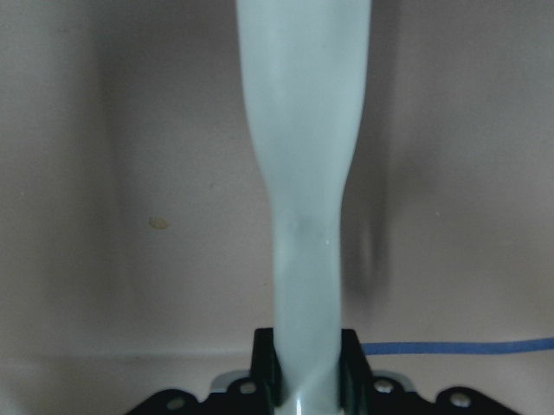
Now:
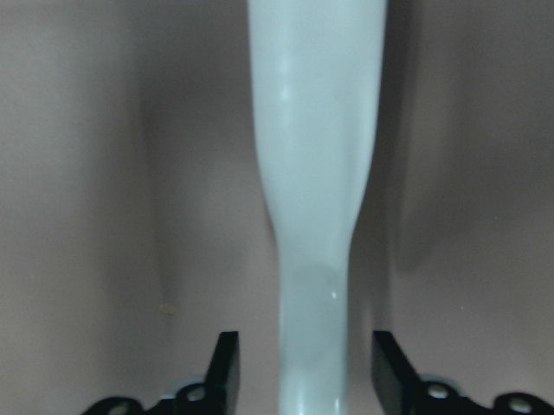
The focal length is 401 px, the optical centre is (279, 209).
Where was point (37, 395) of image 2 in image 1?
[34, 313]
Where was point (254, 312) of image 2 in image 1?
[244, 224]
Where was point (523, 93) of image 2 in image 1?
out of view
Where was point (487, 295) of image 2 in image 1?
[462, 201]
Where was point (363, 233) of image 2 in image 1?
hidden
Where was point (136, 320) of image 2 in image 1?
[129, 235]
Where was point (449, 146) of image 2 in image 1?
[431, 53]
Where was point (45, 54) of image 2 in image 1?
out of view
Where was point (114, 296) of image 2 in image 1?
[107, 211]
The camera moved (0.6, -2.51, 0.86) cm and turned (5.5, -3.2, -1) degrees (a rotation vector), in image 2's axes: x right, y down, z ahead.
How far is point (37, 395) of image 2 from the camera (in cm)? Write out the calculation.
Match in image 1: (34, 313)
Lens distortion: small
Corrected for the turn = (34, 313) rotated by (-5.5, 3.2, 1) degrees = (55, 347)
Disparity in y = 347 − 395 = -48 px
Pixels from centre = 347 − 209 = 138 px
Depth = (focal length × move down − pixels from centre × move ahead) ÷ disparity = (401 × (-2.51) − 138 × 0.86) ÷ (-48) = (-1006.51 − 118.68) ÷ (-48) = -1125.19 ÷ (-48) = 23.4 cm
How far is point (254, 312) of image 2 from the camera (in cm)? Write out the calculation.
Match in image 1: (244, 224)
Lens distortion: small
Corrected for the turn = (244, 224) rotated by (-5.5, 3.2, 1) degrees = (266, 262)
Disparity in y = 262 − 312 = -50 px
Pixels from centre = 262 − 209 = 53 px
Depth = (focal length × move down − pixels from centre × move ahead) ÷ disparity = (401 × (-2.51) − 53 × 0.86) ÷ (-50) = (-1006.51 − 45.58) ÷ (-50) = -1052.09 ÷ (-50) = 21.0 cm
